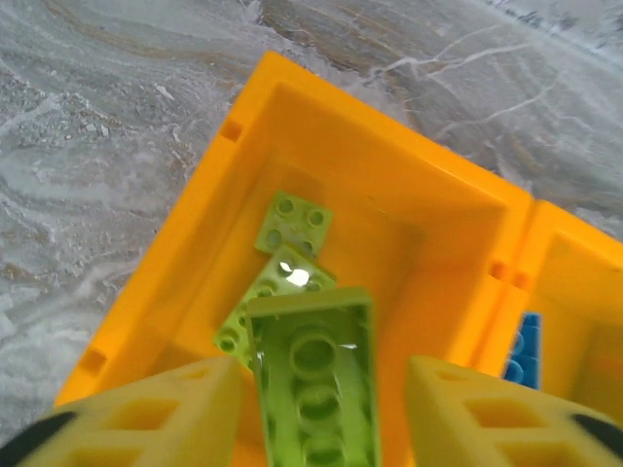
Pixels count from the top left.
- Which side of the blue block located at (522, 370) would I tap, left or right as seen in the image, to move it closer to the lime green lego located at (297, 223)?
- Right
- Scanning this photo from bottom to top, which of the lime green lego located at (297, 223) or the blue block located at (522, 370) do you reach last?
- The lime green lego
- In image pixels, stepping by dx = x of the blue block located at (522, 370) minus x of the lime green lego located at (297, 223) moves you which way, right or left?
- Right
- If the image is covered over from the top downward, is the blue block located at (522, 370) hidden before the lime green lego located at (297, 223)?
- No
